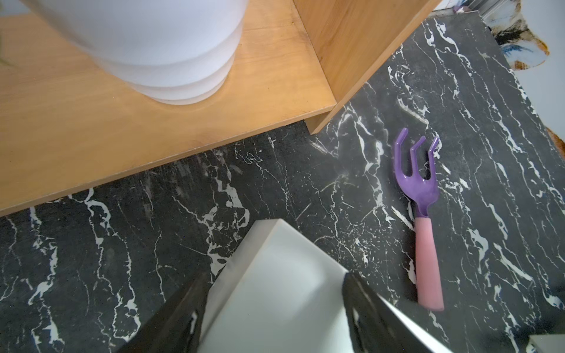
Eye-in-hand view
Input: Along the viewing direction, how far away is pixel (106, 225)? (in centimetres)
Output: 20.1 cm.
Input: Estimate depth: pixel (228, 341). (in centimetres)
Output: 8.0 cm.
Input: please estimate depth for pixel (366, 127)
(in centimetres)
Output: 27.7 cm.
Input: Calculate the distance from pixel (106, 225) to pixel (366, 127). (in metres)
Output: 0.327 m.
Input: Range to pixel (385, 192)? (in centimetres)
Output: 26.4 cm.
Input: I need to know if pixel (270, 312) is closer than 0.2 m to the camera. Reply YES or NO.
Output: YES.
